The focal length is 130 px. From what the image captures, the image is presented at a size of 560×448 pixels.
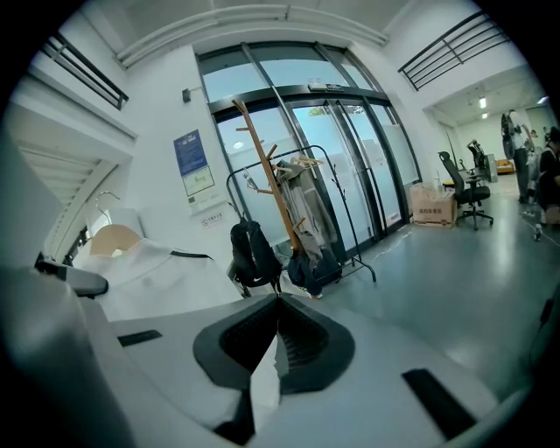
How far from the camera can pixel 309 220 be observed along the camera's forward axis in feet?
3.890

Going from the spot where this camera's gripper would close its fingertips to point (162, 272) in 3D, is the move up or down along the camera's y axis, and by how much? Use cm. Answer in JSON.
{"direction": "down", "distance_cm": 4.2}

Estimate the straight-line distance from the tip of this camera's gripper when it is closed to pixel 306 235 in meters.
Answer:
0.587

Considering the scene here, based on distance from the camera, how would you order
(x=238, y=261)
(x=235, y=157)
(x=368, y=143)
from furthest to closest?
(x=368, y=143), (x=235, y=157), (x=238, y=261)

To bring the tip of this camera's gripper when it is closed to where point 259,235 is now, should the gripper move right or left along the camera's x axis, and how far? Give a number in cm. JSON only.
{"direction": "left", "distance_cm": 16.9}

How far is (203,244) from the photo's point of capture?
3.834 ft

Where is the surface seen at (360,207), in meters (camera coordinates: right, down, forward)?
(1.185, -0.285, 1.769)

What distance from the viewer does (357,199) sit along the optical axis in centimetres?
174.6

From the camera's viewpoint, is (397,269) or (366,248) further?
(366,248)

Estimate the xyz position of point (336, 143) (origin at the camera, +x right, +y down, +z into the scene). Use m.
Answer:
(0.787, -1.181, 1.609)

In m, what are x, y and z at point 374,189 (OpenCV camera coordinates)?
(1.429, -0.573, 1.718)

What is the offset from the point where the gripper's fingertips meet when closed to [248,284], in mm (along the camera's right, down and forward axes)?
(-266, 428, 922)

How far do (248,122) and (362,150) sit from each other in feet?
6.056

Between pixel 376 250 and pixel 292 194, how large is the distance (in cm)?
150.8

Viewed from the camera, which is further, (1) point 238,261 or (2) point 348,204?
(2) point 348,204

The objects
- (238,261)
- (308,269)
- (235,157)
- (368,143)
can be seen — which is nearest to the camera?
(308,269)

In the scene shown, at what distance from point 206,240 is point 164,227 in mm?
477

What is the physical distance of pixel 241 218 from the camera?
1178mm

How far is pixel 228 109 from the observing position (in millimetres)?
1316

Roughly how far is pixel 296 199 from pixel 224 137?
49.91 inches

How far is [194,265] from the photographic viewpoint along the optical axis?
0.300 metres

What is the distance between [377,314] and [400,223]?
74.86 inches

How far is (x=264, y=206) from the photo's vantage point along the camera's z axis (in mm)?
1519

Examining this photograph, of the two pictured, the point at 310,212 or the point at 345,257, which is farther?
the point at 345,257

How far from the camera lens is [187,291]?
0.797ft

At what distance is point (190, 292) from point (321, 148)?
148.7 centimetres

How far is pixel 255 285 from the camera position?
1016 millimetres
